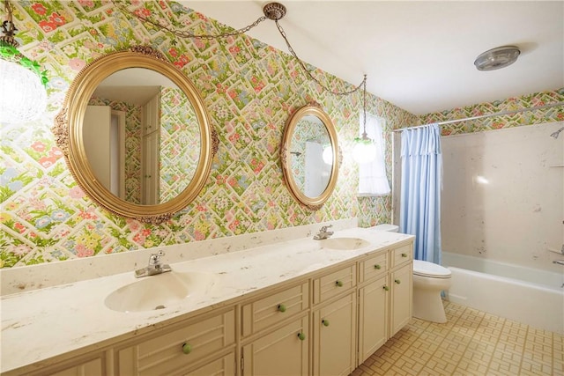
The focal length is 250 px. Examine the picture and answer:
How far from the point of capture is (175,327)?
882mm

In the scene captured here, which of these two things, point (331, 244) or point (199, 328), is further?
point (331, 244)

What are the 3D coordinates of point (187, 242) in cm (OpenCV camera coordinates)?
(-55, 32, 145)

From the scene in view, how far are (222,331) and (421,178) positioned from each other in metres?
2.76

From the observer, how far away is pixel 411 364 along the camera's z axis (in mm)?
1812

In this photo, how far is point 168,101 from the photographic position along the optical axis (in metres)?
1.39

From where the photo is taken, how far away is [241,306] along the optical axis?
3.44 feet

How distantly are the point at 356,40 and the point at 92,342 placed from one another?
2.11 metres

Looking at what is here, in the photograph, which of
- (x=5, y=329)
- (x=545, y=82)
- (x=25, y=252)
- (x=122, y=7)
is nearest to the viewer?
(x=5, y=329)

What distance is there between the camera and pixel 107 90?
122 centimetres

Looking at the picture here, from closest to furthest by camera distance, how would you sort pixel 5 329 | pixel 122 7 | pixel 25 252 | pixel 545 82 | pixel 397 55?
pixel 5 329 < pixel 25 252 < pixel 122 7 < pixel 397 55 < pixel 545 82

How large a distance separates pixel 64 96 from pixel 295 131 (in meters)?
1.41

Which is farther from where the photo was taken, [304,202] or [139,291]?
[304,202]

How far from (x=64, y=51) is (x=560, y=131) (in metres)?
4.23

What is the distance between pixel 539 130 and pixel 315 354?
136 inches

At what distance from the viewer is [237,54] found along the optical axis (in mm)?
1657

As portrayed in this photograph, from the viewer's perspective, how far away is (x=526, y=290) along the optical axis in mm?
2312

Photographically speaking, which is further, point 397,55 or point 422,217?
point 422,217

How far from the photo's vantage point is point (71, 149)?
1.11m

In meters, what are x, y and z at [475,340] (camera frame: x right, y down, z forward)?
(1.61, 1.27, 2.09)

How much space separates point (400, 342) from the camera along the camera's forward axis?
2068 mm

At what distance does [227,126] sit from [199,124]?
193mm

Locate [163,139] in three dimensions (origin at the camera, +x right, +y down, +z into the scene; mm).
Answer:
(-656, -268, 1385)
